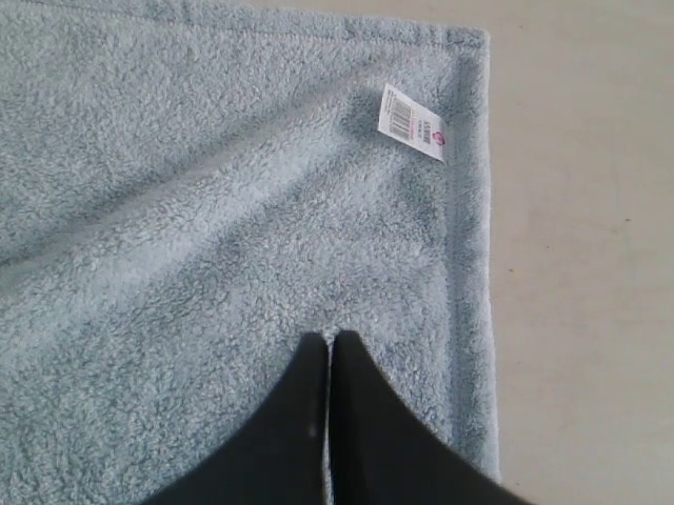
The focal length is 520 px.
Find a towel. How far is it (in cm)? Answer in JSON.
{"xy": [210, 209], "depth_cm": 24.0}
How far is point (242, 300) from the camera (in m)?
0.228
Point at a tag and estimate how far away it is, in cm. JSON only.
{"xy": [412, 124], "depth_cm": 26.9}
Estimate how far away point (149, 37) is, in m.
0.266
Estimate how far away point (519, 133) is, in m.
0.291
